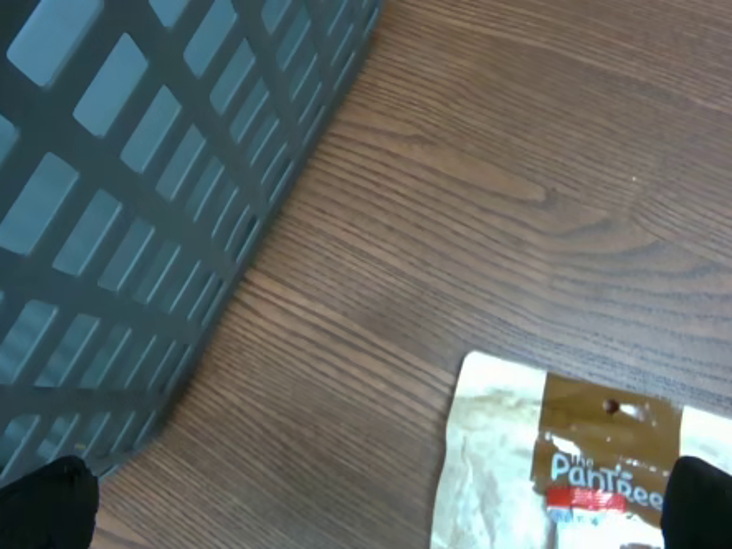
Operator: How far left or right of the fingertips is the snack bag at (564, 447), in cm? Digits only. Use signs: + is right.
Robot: +9.8
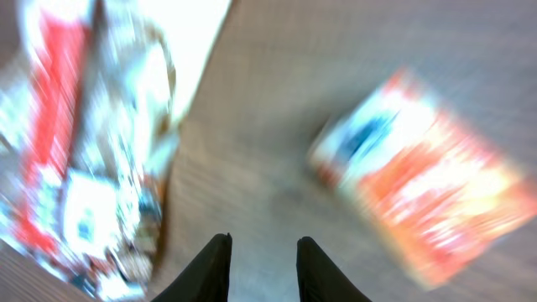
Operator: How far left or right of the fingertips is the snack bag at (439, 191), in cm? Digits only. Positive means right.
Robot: +8.4
